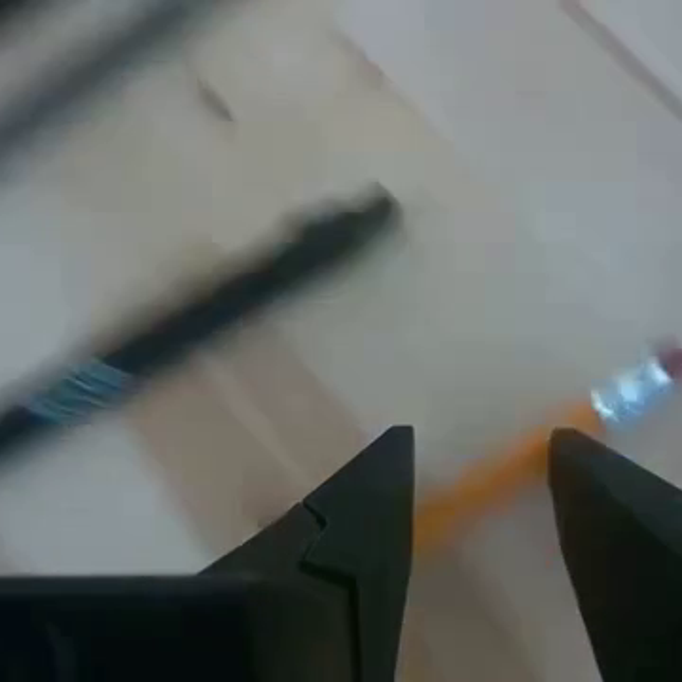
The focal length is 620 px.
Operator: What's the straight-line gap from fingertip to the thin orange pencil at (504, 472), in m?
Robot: Around 0.009m, I'd say.
